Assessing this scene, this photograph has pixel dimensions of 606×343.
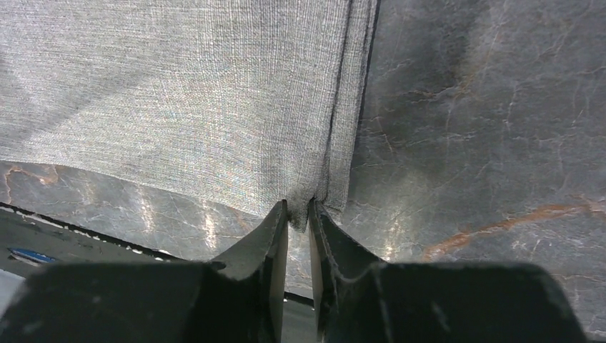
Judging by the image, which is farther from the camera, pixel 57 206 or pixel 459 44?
pixel 57 206

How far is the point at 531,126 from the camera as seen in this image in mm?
112

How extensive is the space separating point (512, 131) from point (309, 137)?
0.257 feet

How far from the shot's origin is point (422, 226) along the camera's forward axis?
150 mm

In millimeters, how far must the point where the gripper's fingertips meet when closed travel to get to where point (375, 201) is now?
38

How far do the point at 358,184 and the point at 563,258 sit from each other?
96mm

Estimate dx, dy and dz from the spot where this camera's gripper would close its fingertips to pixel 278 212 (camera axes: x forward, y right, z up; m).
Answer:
(-0.025, -0.008, 0.001)

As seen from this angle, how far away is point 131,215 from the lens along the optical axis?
223mm

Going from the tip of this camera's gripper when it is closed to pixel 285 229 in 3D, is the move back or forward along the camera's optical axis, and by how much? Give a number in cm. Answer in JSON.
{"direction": "back", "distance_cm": 2.2}

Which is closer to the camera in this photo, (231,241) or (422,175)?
(422,175)

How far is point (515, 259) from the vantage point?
144mm

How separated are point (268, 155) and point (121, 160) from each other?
0.321ft

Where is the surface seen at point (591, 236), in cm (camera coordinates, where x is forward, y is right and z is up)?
(12.6, 12.0, -2.6)

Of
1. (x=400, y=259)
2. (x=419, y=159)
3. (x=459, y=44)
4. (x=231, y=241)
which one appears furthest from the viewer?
(x=231, y=241)

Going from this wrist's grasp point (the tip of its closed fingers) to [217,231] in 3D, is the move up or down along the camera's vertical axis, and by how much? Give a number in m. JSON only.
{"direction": "down", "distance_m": 0.022}

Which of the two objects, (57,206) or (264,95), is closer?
(264,95)

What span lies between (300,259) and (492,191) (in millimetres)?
112

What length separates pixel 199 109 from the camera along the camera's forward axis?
5.84 inches

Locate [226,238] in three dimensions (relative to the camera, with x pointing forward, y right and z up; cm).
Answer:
(20.3, -4.9, -4.3)

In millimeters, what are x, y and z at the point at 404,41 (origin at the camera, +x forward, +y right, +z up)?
(110, 37, 47)

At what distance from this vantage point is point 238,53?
0.127m

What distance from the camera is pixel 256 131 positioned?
14.4cm

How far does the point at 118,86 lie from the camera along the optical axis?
0.155m

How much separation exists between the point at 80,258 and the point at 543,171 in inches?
13.99

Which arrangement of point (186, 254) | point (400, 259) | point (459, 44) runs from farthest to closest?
point (186, 254)
point (400, 259)
point (459, 44)

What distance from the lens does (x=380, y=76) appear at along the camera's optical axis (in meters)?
0.118

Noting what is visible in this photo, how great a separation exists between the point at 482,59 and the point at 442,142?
0.033 meters
